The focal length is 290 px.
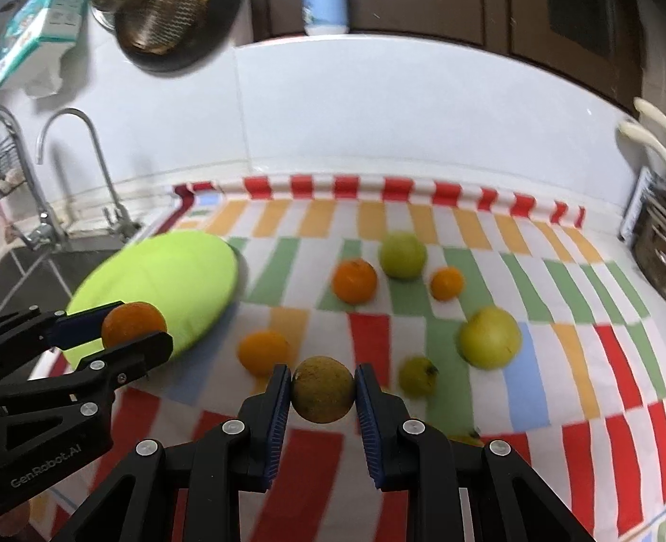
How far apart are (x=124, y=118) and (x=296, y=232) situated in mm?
400

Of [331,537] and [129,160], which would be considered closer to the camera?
[331,537]

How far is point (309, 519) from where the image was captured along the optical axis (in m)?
0.126

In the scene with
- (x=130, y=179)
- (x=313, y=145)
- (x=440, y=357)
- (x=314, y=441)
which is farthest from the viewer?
(x=130, y=179)

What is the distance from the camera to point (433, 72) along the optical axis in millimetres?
314

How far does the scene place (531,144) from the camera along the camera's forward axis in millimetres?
348

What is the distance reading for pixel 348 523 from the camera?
0.124 m

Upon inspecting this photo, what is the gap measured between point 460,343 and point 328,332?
0.356 ft

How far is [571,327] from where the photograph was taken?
0.748ft

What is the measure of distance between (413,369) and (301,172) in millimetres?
334

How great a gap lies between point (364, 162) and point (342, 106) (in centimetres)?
9.1

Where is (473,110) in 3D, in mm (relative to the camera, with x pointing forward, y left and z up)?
(338, -200, 232)

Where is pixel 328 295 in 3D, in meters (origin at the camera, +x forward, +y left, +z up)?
(0.275, 0.004, -0.023)

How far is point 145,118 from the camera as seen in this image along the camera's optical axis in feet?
1.241

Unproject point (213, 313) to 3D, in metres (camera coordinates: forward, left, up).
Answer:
(0.235, 0.103, -0.035)

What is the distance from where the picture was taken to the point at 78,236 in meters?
0.456

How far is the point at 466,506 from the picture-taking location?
0.386 feet

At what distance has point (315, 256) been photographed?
324 mm

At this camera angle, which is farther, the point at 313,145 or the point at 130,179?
the point at 130,179

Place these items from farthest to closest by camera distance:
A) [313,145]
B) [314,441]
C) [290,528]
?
[313,145], [314,441], [290,528]

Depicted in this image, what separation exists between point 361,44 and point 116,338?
16.17 inches

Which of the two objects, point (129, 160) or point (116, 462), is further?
point (129, 160)

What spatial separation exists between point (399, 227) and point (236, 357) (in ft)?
0.833
